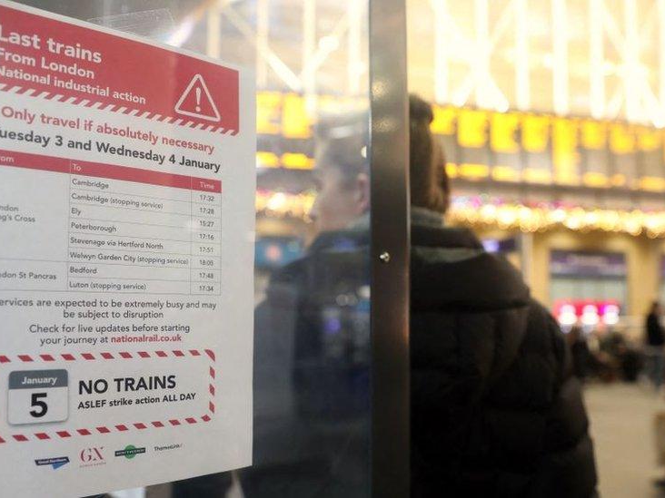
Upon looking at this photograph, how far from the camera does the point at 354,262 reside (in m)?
1.38

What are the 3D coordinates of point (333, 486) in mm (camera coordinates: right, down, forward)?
(3, 452, 1387)

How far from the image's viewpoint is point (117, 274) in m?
1.06

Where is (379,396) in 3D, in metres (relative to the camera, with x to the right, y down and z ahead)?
(0.08, 0.27, 1.32)

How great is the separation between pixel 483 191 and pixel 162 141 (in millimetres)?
13606

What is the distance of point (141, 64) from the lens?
3.66 ft

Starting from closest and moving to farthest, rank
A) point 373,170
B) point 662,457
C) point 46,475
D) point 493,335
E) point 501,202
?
point 46,475
point 373,170
point 493,335
point 662,457
point 501,202

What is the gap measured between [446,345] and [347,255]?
0.50 meters

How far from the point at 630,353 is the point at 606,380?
2.53 feet

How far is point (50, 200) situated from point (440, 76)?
1448cm

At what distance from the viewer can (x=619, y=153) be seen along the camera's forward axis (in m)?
15.4

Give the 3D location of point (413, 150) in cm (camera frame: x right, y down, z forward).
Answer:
(21, -26, 189)

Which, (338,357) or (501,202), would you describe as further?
(501,202)

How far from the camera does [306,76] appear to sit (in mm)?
1406

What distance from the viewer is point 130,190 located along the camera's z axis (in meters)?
1.08

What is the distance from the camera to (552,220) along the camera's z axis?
15279 millimetres

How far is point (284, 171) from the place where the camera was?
1.34m

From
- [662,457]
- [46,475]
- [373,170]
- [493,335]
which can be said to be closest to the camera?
[46,475]

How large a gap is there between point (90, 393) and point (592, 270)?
16974mm

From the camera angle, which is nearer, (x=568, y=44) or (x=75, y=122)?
(x=75, y=122)

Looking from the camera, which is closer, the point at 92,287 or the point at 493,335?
the point at 92,287

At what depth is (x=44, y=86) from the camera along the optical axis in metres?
1.02

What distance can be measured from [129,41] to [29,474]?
2.12 feet
